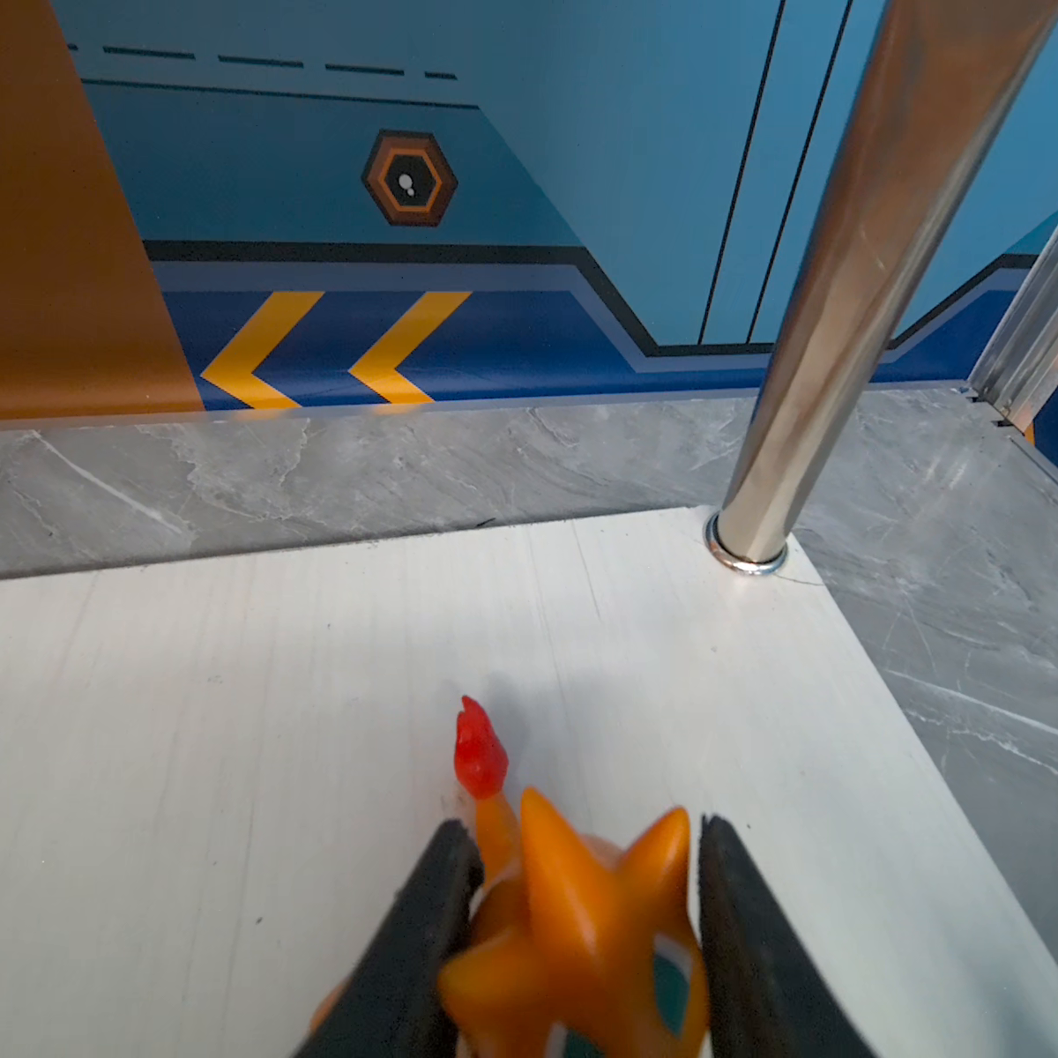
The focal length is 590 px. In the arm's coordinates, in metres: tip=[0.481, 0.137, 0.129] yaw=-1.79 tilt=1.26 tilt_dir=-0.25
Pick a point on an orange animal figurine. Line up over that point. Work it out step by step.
Orange animal figurine: at (578, 972)
Going straight down, the gripper lands at: (578, 850)
Gap right in the picture ≈ -0.001 m
Gap up in the picture ≈ -0.018 m
Picture right, in the arm's axes = (cos(yaw), sin(yaw)) = (cos(-1.79), sin(-1.79)) = (-0.217, -0.976)
Picture up, in the arm's axes = (-sin(yaw), cos(yaw)) = (0.976, -0.217)
Move = gap right × picture right + gap up × picture up = -0.001 × (-0.217, -0.976) + (-0.018) × (0.976, -0.217) = (-0.017, 0.005) m
Goal = tip + move = (0.481, 0.137) + (-0.017, 0.005) = (0.464, 0.142) m
Distance to move = √((-0.017)² + 0.005²) = 0.018 m
Lined up to begin with (within 0.02 m)? 0.018 < 0.02, so yes
